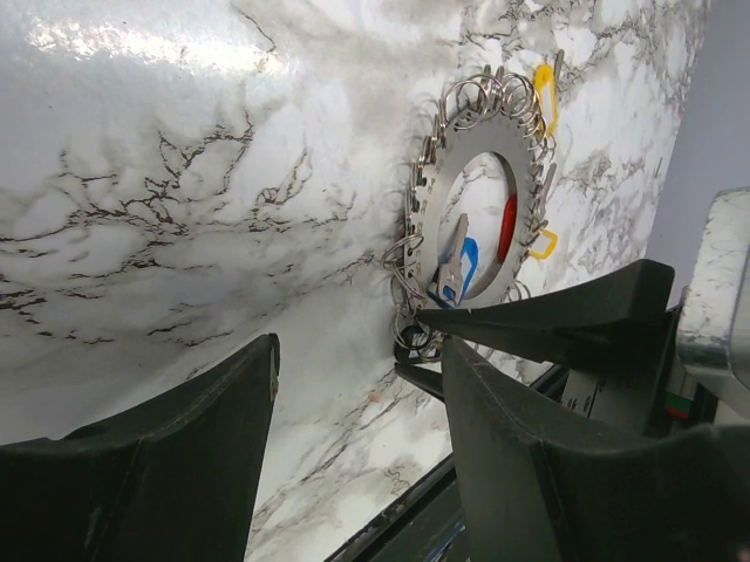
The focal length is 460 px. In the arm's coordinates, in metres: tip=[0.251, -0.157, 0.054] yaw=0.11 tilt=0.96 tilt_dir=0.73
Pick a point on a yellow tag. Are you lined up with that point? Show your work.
Yellow tag: pixel (545, 87)
Where the gripper would land if lowered straight down: (276, 308)
Gap right in the image ≈ 0.212 m
Gap up in the image ≈ 0.083 m
Image right, in the arm's axes = (cos(yaw), sin(yaw)) = (cos(0.11), sin(0.11)) = (0.994, 0.110)
Image up, in the arm's axes = (-sin(yaw), cos(yaw)) = (-0.110, 0.994)
Move = gap right × image right + gap up × image up = 0.212 × (0.994, 0.110) + 0.083 × (-0.110, 0.994) = (0.202, 0.106) m
Target = tip + move = (0.251, -0.157) + (0.202, 0.106) = (0.453, -0.051) m
Distance to move = √(0.202² + 0.106²) = 0.228 m
Lined up (within 0.02 m)? 0.228 ≥ 0.02, so no
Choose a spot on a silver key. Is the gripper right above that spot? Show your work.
Silver key: pixel (449, 274)
Where the gripper would land if lowered straight down: (276, 308)
Gap right in the image ≈ 0.108 m
Gap up in the image ≈ -0.014 m (measured parallel to the ground, though from here the point appears above the landing spot)
Image right, in the arm's axes = (cos(yaw), sin(yaw)) = (cos(0.11), sin(0.11)) = (0.994, 0.110)
Image up, in the arm's axes = (-sin(yaw), cos(yaw)) = (-0.110, 0.994)
Move = gap right × image right + gap up × image up = 0.108 × (0.994, 0.110) + (-0.014) × (-0.110, 0.994) = (0.109, -0.002) m
Target = tip + move = (0.251, -0.157) + (0.109, -0.002) = (0.360, -0.159) m
Distance to move = √(0.109² + (-0.002)²) = 0.109 m
Lined up (within 0.02 m)? 0.109 ≥ 0.02, so no
